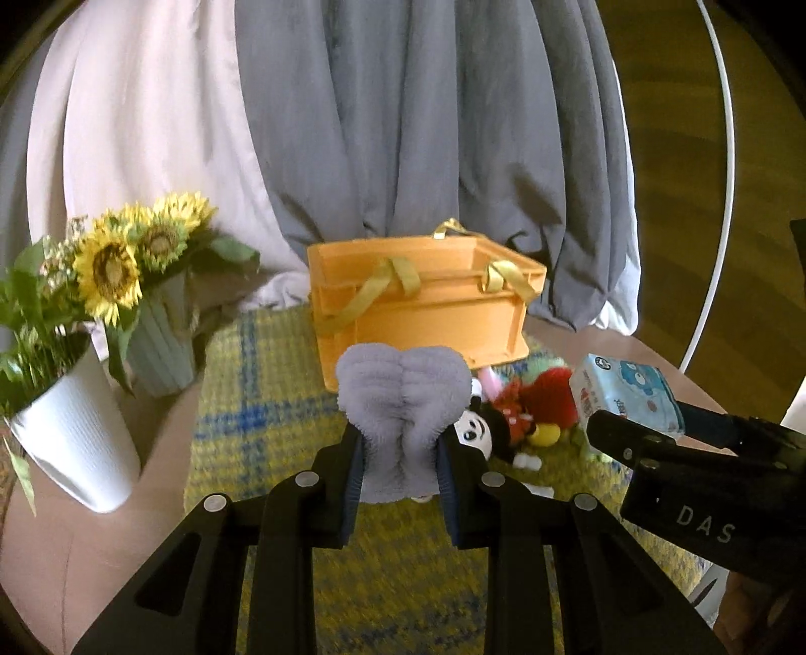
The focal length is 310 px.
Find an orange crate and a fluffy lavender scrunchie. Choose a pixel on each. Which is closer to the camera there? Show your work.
Orange crate: at (423, 303), depth: about 32.8 cm
Fluffy lavender scrunchie: at (402, 398), depth: about 11.2 cm
Comparison: 11.2 < 32.8
Closer: fluffy lavender scrunchie
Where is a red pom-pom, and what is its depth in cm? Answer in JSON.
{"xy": [552, 391], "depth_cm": 29.0}
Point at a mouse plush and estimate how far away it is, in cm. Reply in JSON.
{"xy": [484, 429], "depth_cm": 26.4}
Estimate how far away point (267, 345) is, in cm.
43.7
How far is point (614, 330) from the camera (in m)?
0.541
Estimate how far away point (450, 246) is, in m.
0.492
